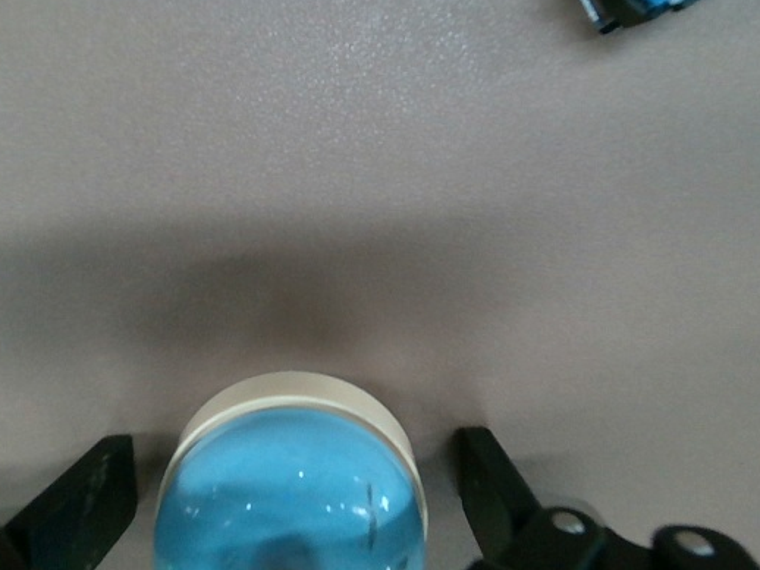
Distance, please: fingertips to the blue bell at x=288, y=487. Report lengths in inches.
Roughly 2.0 inches.
